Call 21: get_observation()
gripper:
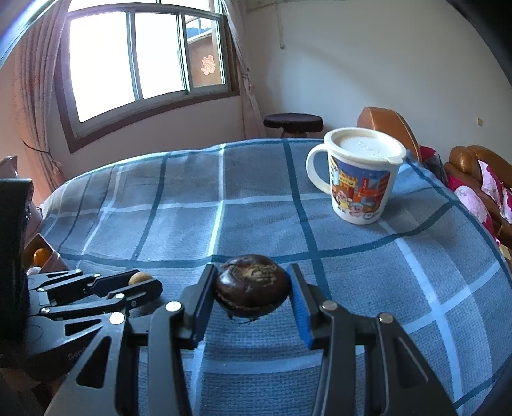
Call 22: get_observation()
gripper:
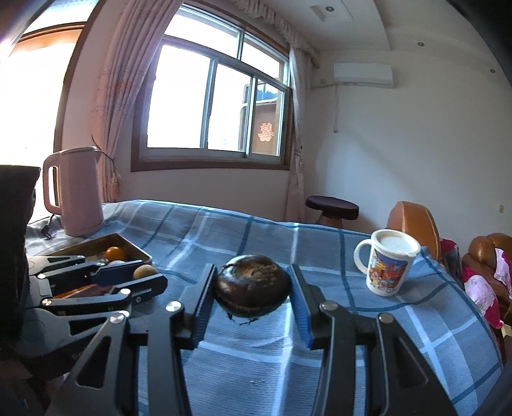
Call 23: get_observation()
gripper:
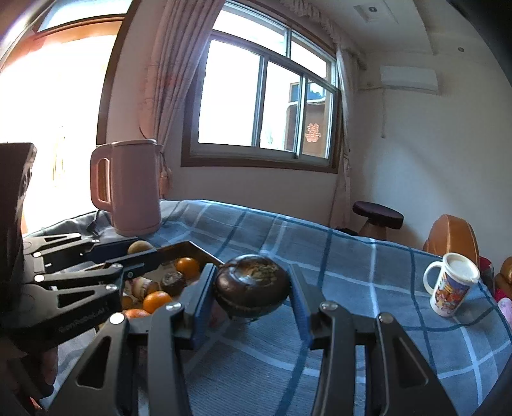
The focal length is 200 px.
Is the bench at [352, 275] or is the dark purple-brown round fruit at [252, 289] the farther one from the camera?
The bench.
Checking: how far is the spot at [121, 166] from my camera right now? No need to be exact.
Around 368 millimetres.
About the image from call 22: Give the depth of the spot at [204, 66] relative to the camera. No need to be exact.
Around 1273 millimetres.
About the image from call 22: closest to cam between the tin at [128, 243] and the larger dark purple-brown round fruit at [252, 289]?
The larger dark purple-brown round fruit.
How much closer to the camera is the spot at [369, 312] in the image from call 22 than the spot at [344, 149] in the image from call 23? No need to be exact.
1878 millimetres.
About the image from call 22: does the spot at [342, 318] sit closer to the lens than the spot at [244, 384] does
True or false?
True.
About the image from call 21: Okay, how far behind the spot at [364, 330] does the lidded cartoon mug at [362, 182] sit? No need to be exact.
Around 112 millimetres.
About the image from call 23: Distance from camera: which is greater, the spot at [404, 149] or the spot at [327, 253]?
The spot at [404, 149].
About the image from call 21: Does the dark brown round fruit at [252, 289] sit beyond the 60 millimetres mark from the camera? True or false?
True.
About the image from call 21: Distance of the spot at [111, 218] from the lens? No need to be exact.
Around 261 millimetres.
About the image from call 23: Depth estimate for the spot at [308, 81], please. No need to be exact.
Around 1645 millimetres.
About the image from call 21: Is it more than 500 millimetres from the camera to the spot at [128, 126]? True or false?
True.
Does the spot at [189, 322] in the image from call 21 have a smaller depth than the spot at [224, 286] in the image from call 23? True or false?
True.
